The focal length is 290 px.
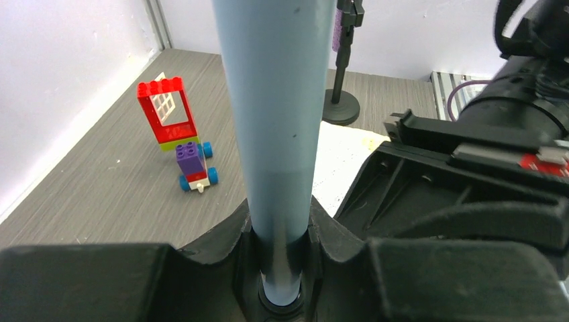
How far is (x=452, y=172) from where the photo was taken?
0.485 feet

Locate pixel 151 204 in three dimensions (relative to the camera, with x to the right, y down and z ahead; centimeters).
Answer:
(-21.8, 6.9, 47.6)

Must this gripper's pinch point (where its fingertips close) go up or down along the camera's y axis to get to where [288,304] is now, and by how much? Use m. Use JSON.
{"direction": "down", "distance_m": 0.049}

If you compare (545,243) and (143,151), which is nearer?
(545,243)

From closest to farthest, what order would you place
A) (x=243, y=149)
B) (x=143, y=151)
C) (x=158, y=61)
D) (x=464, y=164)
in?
(x=243, y=149)
(x=464, y=164)
(x=143, y=151)
(x=158, y=61)

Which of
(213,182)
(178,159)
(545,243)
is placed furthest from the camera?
(213,182)

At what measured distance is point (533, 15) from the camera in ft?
0.524

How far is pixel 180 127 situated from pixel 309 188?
43.4 cm

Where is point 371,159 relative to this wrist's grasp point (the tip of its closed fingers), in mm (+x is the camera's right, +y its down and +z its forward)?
(60, -20, 41)

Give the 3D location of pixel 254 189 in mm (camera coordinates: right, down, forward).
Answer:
(-8, 7, 81)

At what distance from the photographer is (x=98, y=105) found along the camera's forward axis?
0.619m

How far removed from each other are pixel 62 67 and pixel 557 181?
698mm

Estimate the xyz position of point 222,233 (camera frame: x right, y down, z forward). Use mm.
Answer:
(-19, 22, 89)

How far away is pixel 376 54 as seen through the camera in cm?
70.1

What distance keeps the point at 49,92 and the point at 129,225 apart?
29.8 cm

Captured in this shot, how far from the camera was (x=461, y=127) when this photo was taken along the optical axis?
0.504 feet

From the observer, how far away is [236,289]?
76mm

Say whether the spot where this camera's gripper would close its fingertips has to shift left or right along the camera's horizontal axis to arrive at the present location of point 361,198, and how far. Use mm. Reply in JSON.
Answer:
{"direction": "right", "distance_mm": 52}

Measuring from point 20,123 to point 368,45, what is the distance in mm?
708

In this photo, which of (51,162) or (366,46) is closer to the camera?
(51,162)

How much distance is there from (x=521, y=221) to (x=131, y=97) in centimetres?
71.6

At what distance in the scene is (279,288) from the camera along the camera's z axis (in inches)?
4.89

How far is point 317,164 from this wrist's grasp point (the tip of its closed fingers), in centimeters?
38.6

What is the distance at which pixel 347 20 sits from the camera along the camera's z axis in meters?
0.468

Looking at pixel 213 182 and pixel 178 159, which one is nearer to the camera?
pixel 178 159

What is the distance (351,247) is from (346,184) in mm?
437

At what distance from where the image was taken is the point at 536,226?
0.389 feet
